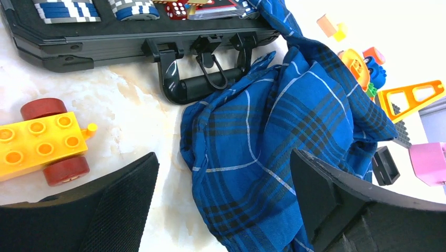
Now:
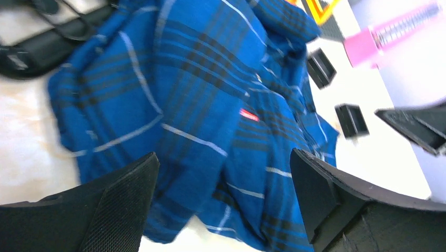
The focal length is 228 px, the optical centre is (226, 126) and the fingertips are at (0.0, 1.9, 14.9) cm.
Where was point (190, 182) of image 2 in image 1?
[280, 222]
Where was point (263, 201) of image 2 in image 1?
out of view
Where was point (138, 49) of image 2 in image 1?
[253, 106]
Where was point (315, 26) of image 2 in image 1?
[393, 128]
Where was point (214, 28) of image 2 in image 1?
[321, 109]
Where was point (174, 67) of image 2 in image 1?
[285, 129]
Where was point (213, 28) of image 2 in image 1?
[320, 109]
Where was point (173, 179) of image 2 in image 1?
[265, 215]
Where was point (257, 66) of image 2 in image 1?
[346, 148]
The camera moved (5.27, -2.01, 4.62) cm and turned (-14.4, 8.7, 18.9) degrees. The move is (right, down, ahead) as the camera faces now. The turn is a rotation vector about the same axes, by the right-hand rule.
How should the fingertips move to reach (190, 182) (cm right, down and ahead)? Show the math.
Match in image 1: (280, 222)
Lens distortion: small
Corrected for the turn = (280, 222) rotated by (14.4, -8.7, -18.9) degrees = (259, 144)
Disparity in x = 259 - 190 = 69 px
Pixels from centre = 259 - 226 = 33 px
Depth = (focal length * move right - pixels from centre * move ahead) / disparity = (228 * 5.27 - 33 * 4.62) / 69 = (1201.56 - 152.46) / 69 = 1049.1 / 69 = 15.2 cm
Right of the camera = (x - centre x) * depth / focal length = (190 - 226) * 15.2 / 228 = -2.4 cm
Down from the camera = (y - centre y) * depth / focal length = (182 - 126) * 15.2 / 228 = 3.7 cm
Offset = (right, down, depth) - fingertips = (-2.4, 3.7, 15.2) - (0.0, 1.9, 14.9) = (-2.4, 1.8, 0.3) cm
Would the fingertips close on that exact spot? maybe
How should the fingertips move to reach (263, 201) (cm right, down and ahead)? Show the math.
Match in image 1: out of view, so can't triangulate
Estimated depth ~ 18.2 cm
Right of the camera = (x - centre x) * depth / focal length = (263 - 226) * 18.2 / 228 = 3.0 cm
Down from the camera = (y - centre y) * depth / focal length = (201 - 126) * 18.2 / 228 = 6.0 cm
Offset = (right, down, depth) - fingertips = (3.0, 6.0, 18.2) - (0.0, 1.9, 14.9) = (3.0, 4.1, 3.3) cm
Would the fingertips close on that exact spot? no
